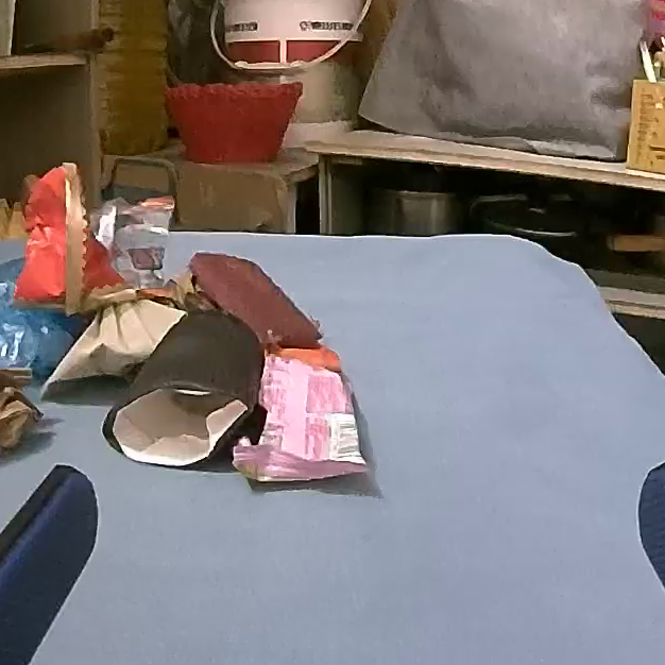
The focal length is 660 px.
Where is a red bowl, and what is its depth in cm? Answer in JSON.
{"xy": [229, 122], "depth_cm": 97.6}
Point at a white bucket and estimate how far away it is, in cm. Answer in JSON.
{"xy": [283, 7], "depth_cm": 109.8}
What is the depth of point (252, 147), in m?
1.003
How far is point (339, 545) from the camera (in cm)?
25.3
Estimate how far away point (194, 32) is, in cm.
124.9
